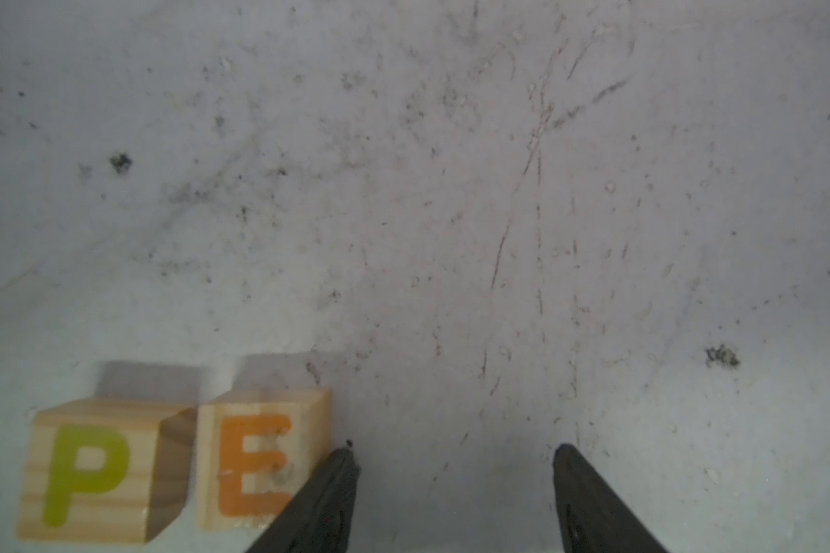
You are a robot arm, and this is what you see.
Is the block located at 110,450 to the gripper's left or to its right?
left

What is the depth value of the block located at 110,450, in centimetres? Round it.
8 cm

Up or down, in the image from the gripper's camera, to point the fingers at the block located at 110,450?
up

